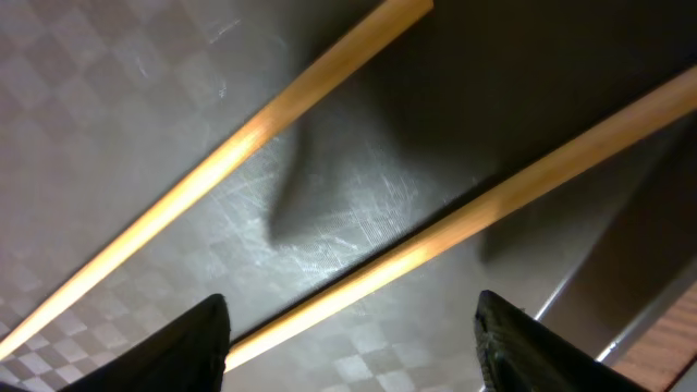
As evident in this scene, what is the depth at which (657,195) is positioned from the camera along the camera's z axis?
0.094 meters

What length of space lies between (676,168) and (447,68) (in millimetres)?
65

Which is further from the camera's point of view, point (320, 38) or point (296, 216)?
point (296, 216)

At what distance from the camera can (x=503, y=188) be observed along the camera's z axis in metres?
0.098

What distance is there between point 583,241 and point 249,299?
0.111 meters

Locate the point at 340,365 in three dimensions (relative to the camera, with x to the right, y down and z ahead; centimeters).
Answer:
(-0.2, 6.6, 13.6)

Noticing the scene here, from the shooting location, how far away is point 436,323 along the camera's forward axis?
0.400 feet

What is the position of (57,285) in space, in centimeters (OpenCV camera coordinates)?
(-11.5, 3.7, 14.0)

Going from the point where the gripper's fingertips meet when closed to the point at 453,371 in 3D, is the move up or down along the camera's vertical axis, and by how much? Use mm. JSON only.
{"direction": "down", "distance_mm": 31}

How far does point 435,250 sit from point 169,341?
0.074m

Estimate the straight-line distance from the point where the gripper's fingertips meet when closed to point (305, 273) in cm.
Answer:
3.0

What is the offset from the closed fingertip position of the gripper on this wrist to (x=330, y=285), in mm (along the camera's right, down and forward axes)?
(-5, -3, 27)

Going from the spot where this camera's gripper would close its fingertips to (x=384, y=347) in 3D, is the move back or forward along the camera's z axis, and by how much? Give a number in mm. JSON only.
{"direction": "forward", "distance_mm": 35}

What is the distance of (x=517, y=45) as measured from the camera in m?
0.085

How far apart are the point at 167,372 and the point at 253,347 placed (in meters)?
0.077

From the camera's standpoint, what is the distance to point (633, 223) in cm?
9.8

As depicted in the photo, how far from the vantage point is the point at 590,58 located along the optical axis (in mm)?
84

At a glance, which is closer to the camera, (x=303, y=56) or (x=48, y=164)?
(x=303, y=56)

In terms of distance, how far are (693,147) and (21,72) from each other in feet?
0.612

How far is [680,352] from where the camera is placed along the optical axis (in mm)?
115

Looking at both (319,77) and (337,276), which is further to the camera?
(337,276)

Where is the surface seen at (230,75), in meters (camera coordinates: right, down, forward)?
(-0.032, -0.033, 0.097)

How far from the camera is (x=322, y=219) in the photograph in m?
0.111

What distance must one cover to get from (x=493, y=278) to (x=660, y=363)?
0.215 ft

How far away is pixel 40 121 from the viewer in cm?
11.0
